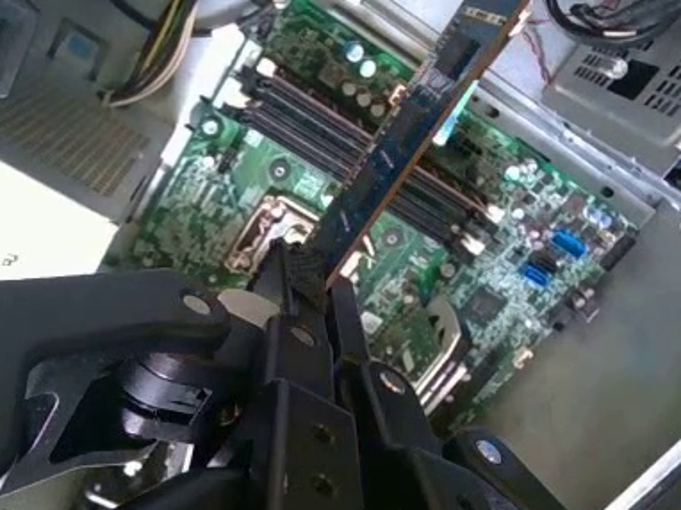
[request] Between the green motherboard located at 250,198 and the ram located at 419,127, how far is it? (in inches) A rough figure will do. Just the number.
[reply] 10
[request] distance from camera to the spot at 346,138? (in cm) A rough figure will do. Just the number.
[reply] 38
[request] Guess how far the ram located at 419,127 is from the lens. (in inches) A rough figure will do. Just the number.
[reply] 6
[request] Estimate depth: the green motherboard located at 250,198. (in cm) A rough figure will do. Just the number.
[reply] 39
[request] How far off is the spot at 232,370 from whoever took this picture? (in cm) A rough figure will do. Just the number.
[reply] 11
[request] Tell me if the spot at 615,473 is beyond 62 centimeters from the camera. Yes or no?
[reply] no
